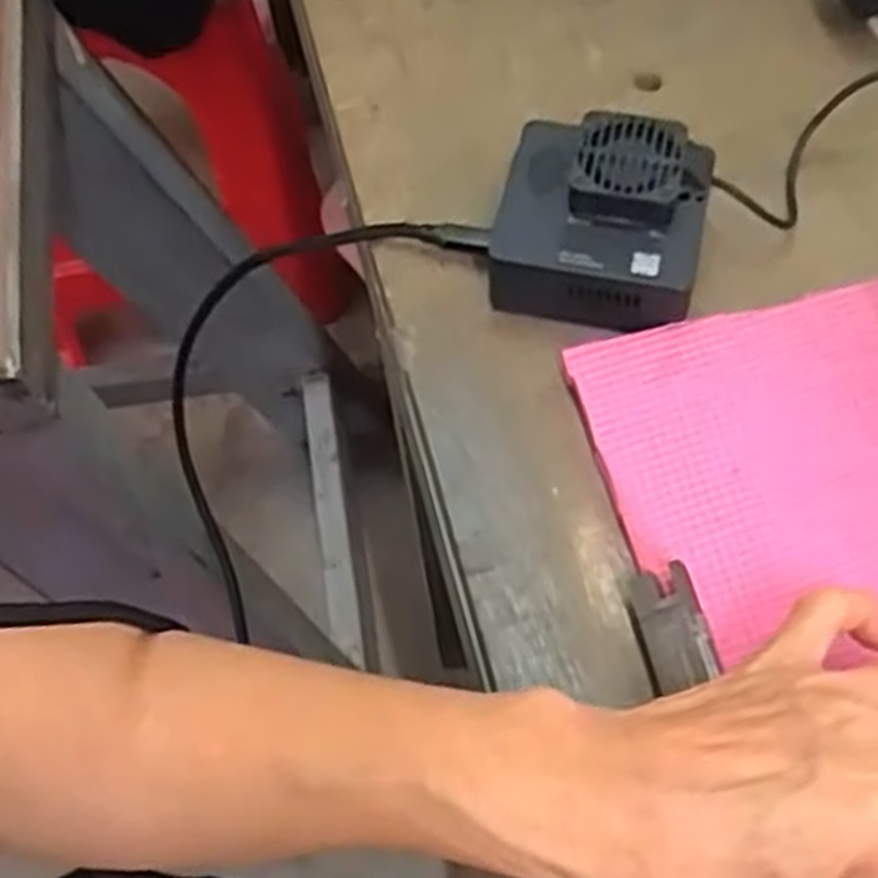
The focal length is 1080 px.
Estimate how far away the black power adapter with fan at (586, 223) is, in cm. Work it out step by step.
Endpoints: (489, 228), (705, 228)
Real span ≈ 8.3 cm
Span in the image = 705 - 489 = 216 px
Distance from the camera = focal length · real span / span in the image = 1080 · 8.3 / 216 = 41.5 cm
